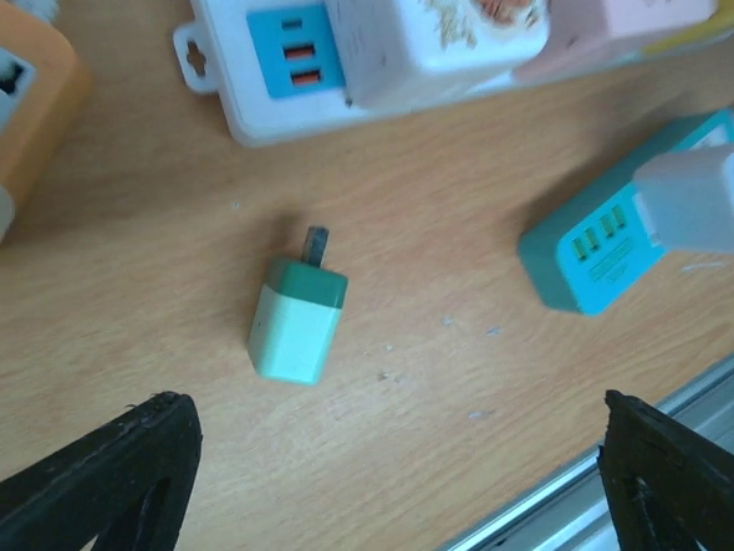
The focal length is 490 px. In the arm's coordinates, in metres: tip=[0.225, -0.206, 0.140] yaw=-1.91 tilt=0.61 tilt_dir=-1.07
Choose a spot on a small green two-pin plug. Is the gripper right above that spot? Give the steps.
Small green two-pin plug: at (299, 321)
Where the gripper would land: (292, 337)
Offset right in the image ≈ 0.003 m
Offset up in the image ≈ 0.006 m
Image right, in the arm's axes = (cos(yaw), sin(yaw)) = (cos(-1.91), sin(-1.91)) = (-0.333, -0.943)
Image up, in the arm's axes = (-sin(yaw), cos(yaw)) = (0.943, -0.333)
Move = offset right × image right + offset up × image up = 0.003 × (-0.333, -0.943) + 0.006 × (0.943, -0.333) = (0.005, -0.005) m
Target = tip + move = (0.225, -0.206) + (0.005, -0.005) = (0.230, -0.211) m
Length of the move = √(0.005² + (-0.005)²) = 0.007 m
Lined up (within 0.02 m)? 0.007 < 0.02, so yes
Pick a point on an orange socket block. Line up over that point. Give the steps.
Orange socket block: at (26, 101)
Where the gripper would land: (292, 337)
Offset right in the image ≈ -0.083 m
Offset up in the image ≈ 0.080 m
Image right, in the arm's axes = (cos(yaw), sin(yaw)) = (cos(-1.91), sin(-1.91)) = (-0.333, -0.943)
Image up, in the arm's axes = (-sin(yaw), cos(yaw)) = (0.943, -0.333)
Move = offset right × image right + offset up × image up = -0.083 × (-0.333, -0.943) + 0.080 × (0.943, -0.333) = (0.103, 0.052) m
Target = tip + move = (0.225, -0.206) + (0.103, 0.052) = (0.328, -0.154) m
Length of the move = √(0.103² + 0.052²) = 0.115 m
Already lined up (within 0.02 m)? 0.115 ≥ 0.02, so no
